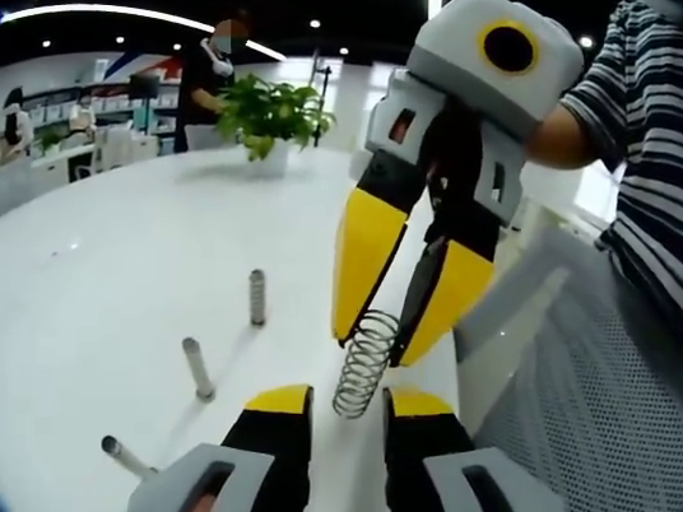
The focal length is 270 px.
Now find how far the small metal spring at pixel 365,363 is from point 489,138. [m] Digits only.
0.119
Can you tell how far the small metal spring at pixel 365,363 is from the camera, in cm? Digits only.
8.6
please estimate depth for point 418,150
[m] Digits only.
0.098
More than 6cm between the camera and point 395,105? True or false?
True
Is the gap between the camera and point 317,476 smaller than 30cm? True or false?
True
